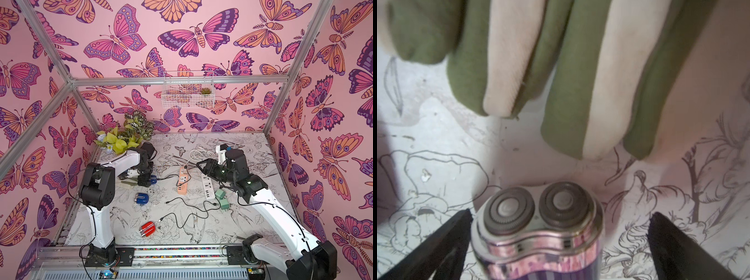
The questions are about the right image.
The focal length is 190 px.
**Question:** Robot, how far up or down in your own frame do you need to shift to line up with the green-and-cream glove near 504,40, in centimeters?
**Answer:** up: 8.2cm

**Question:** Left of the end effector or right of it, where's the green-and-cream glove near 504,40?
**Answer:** left

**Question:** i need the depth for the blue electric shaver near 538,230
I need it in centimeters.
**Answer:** 6.9cm

